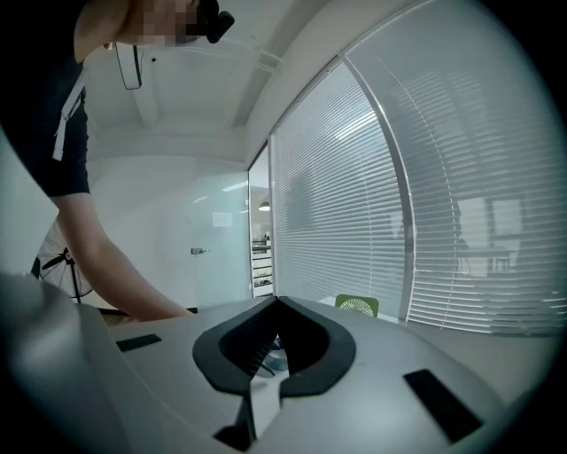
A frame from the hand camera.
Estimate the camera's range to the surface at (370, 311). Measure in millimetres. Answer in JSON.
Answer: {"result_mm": 305}
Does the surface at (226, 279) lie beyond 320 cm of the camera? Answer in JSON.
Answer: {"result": false}
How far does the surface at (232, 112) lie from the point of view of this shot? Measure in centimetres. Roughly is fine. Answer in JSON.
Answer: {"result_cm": 142}
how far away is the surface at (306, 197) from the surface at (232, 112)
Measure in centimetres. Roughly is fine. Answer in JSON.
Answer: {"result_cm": 174}
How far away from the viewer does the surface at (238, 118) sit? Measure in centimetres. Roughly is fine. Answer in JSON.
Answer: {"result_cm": 153}
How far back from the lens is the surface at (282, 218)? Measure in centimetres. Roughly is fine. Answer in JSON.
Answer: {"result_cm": 99}
